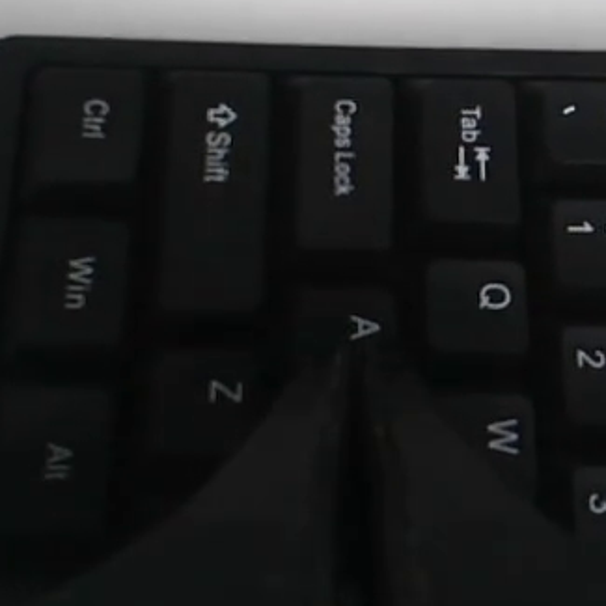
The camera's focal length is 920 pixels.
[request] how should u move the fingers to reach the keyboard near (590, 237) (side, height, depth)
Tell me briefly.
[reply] Estimate: 3.5cm to the right, 2.2cm up and 2.3cm forward.
